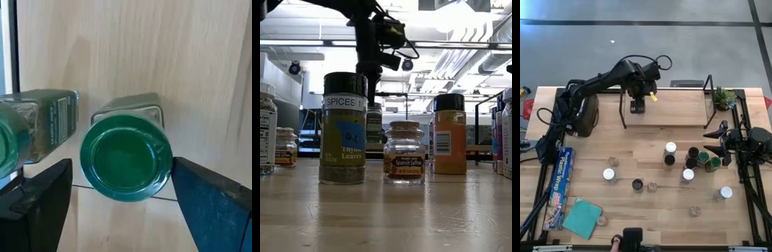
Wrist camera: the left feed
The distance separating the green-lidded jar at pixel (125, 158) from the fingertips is 0.7 centimeters.
